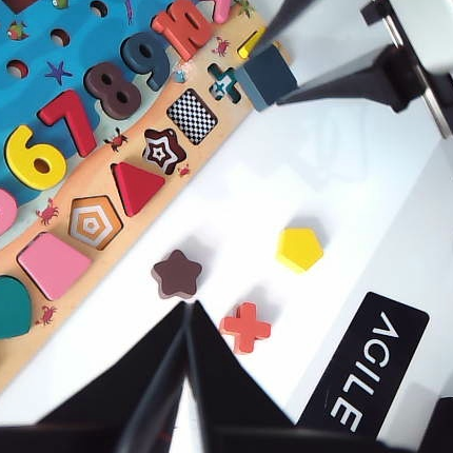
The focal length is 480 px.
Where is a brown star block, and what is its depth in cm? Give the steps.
Position in the image: (178, 274)
Edges: (151, 273), (200, 275)
Apparent span = √((200 - 151)² + (275 - 273)²) = 49 px
True span ≈ 3.5 cm
Distance from the camera = focal length · true span / apparent span = 480 · 3.5 / 49 = 34.3 cm
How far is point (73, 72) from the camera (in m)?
0.33
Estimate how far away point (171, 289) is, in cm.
32.8
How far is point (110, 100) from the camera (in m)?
0.33
